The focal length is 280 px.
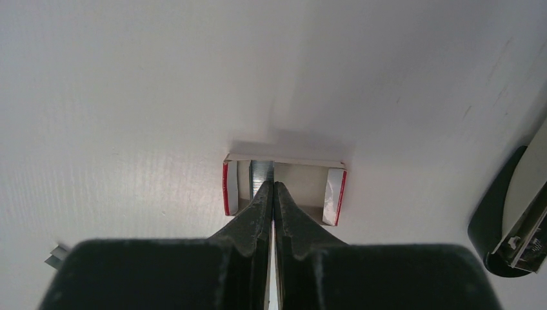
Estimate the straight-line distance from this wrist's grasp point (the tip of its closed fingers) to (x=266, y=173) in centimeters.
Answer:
1.5

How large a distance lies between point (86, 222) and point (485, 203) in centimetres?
25.7

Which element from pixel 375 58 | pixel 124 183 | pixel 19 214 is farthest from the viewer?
pixel 19 214

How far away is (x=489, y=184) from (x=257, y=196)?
0.132 m

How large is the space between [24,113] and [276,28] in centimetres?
16.0

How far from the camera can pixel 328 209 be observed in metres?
0.163

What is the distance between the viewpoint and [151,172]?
17.3 centimetres

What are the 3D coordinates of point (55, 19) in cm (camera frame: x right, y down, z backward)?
(-11.5, -7.1, -14.3)

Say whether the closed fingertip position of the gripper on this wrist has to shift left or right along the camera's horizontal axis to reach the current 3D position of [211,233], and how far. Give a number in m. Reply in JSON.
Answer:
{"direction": "left", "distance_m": 0.042}

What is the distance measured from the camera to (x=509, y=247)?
0.139 metres

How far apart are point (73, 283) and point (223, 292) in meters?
0.017

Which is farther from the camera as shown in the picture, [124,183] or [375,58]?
[124,183]

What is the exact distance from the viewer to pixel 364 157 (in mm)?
155

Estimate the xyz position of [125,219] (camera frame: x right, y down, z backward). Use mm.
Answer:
(-104, 44, -191)

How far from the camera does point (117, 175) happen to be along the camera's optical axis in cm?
17.7

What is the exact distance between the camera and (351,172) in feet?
0.522

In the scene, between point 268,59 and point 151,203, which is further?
point 151,203

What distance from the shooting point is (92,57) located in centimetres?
14.9

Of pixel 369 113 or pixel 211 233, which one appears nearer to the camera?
pixel 369 113

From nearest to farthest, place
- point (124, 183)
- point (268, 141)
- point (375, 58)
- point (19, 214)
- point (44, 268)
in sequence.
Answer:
point (375, 58) < point (268, 141) < point (124, 183) < point (19, 214) < point (44, 268)

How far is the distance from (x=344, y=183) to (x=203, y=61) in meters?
0.100

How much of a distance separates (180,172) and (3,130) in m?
0.115

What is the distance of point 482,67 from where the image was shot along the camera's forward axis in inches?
5.16

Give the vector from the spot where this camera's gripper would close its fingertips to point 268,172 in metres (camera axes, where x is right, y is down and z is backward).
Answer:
(-0.002, -0.007, -0.013)

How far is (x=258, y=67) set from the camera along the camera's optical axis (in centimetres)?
14.2

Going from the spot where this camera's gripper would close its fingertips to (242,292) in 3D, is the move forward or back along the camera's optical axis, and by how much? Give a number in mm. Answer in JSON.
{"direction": "back", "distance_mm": 107}

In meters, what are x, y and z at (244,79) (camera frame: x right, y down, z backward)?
(-0.016, -0.040, -0.145)
